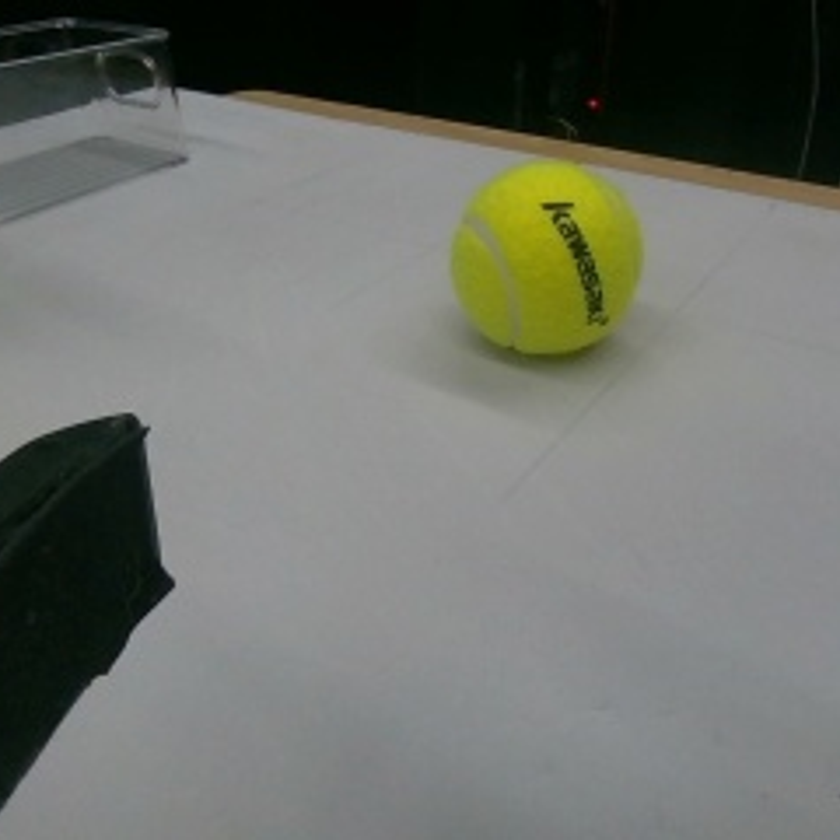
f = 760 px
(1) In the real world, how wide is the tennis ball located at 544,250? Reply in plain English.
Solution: To grasp the tennis ball located at 544,250, the gripper must open about 2.5 inches.
